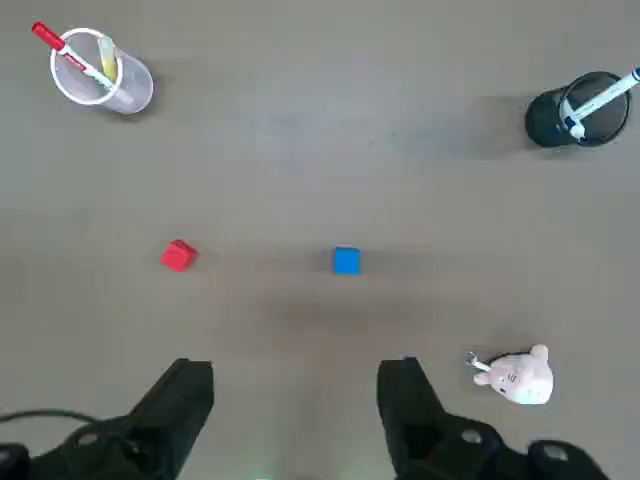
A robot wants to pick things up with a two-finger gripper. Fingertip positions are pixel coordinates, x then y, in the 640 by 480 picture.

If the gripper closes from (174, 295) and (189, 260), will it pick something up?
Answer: No

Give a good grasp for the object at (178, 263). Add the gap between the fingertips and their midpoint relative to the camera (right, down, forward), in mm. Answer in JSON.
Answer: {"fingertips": [[166, 243], [197, 265]], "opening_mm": 59, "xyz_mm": [-221, 17, 606]}

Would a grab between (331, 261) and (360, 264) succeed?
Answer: Yes

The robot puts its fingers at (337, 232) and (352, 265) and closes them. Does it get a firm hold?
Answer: No

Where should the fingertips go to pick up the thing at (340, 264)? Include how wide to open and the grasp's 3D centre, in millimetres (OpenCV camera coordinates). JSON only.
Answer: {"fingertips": [[328, 258], [363, 258]], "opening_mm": 55, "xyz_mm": [36, 23, 604]}

